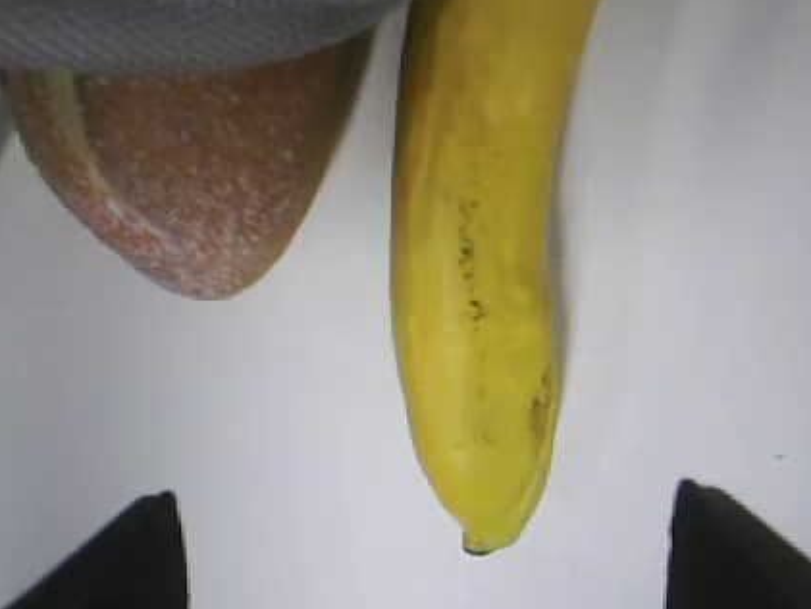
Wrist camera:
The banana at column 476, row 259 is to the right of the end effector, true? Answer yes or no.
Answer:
Yes
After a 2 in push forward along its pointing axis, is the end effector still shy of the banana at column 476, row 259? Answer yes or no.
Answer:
Yes
